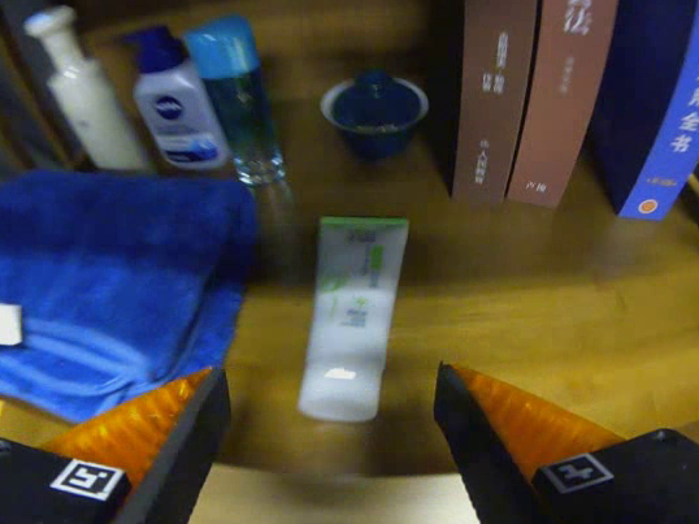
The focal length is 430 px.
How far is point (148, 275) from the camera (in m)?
0.19
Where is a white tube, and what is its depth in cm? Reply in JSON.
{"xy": [354, 317], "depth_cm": 22.1}
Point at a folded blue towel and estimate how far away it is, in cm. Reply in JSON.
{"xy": [103, 284], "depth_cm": 18.3}
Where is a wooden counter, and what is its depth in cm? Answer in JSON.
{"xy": [582, 310], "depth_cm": 20.4}
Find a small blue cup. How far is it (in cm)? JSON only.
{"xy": [376, 112], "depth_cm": 28.9}
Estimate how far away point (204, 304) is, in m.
0.21
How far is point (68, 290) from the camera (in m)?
0.18
